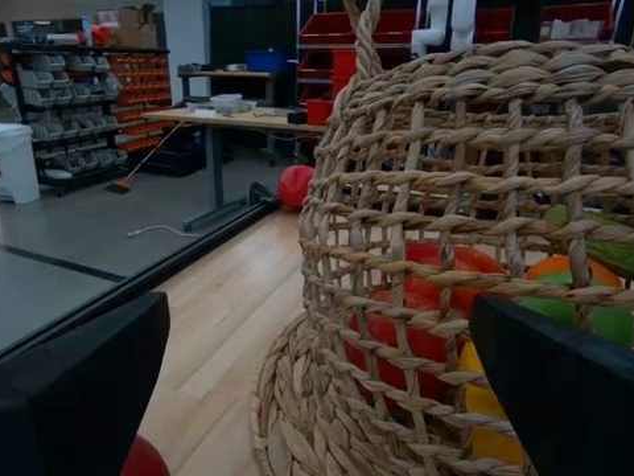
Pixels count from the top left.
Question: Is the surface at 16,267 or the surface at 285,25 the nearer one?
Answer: The surface at 16,267 is in front.

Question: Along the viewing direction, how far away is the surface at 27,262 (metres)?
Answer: It's about 2.50 meters away.

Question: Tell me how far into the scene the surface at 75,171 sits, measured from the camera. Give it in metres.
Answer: It's 3.80 meters away.

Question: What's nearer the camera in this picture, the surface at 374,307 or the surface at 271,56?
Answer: It looks like the surface at 374,307 is nearer.

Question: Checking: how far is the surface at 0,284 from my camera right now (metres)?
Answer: Roughly 2.24 meters.

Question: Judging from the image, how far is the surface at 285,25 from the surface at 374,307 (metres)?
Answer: ~4.67 meters

